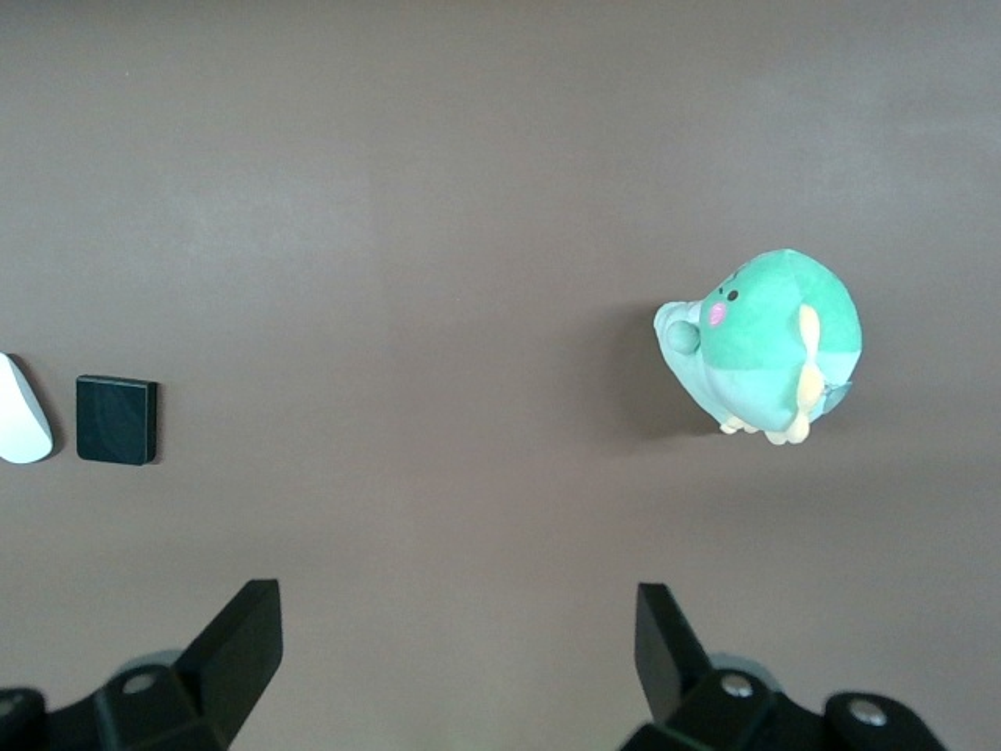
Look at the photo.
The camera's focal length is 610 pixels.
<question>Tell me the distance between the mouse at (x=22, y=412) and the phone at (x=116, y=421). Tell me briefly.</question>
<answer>Somewhere around 0.099 metres.</answer>
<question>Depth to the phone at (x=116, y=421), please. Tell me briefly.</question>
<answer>0.594 metres, roughly.</answer>
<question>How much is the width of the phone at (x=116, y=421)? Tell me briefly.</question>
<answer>About 0.079 metres, judging by the image.</answer>
